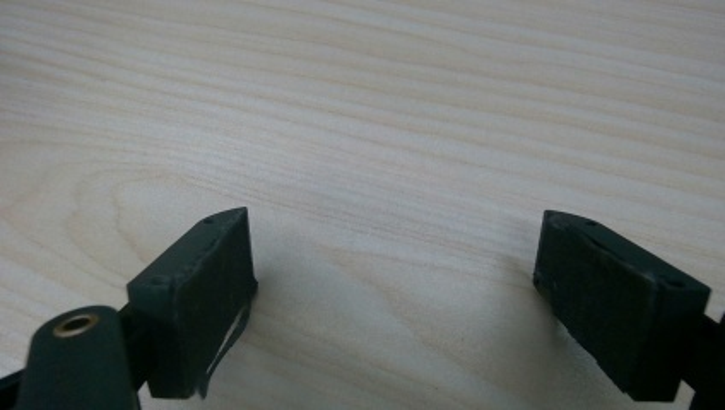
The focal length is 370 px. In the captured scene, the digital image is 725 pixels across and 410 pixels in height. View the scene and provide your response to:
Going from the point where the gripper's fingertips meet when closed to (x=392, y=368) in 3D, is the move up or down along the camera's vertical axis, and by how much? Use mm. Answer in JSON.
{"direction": "down", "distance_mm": 34}

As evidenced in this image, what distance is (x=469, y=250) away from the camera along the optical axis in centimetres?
10.7

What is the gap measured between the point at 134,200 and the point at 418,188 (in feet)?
0.292

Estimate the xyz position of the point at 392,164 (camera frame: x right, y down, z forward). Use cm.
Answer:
(1.0, -1.3, 12.2)

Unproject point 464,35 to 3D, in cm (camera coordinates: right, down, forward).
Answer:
(4.3, -7.1, 15.5)

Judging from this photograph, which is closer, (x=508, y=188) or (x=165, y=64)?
(x=508, y=188)

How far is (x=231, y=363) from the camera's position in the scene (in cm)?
9.2

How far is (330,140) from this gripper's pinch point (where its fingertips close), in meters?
0.037

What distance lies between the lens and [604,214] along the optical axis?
0.113 metres

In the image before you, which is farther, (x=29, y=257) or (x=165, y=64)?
(x=165, y=64)

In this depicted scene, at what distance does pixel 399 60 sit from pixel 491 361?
112 mm

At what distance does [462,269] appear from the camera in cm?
10.5

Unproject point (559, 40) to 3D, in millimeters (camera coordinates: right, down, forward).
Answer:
(82, -68, 153)

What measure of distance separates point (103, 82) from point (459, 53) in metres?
0.139

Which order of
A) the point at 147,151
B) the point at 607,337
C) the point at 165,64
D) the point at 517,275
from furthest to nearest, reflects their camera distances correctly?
the point at 165,64 → the point at 147,151 → the point at 517,275 → the point at 607,337

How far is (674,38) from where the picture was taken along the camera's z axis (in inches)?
6.05

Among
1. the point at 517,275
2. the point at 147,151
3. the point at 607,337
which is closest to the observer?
the point at 607,337

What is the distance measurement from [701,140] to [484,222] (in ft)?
0.283

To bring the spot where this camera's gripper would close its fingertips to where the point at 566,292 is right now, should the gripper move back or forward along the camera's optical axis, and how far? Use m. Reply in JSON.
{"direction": "back", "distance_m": 0.035}

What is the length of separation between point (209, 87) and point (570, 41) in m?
0.146

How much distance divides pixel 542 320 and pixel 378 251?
0.047m

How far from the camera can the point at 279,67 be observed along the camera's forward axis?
0.475ft

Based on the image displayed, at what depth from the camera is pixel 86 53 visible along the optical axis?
149 millimetres

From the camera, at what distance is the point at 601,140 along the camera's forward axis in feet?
0.417

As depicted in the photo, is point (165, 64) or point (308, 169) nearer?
point (308, 169)

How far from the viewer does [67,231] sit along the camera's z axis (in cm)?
11.0

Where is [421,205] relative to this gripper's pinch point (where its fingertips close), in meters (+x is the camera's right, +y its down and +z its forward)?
(0.010, -0.006, 0.002)
